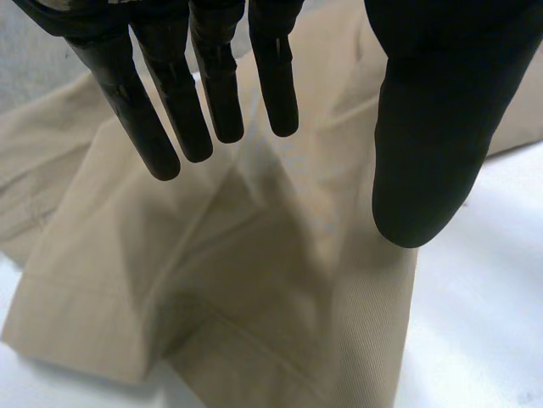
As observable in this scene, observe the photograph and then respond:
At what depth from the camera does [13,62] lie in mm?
602

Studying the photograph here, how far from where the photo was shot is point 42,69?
24.56 inches

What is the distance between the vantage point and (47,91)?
642mm

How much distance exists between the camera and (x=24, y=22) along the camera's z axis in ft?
1.920

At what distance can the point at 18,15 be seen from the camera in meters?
0.578

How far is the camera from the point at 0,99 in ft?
2.027

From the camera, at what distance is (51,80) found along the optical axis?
0.637m

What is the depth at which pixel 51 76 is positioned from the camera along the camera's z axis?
0.635 meters
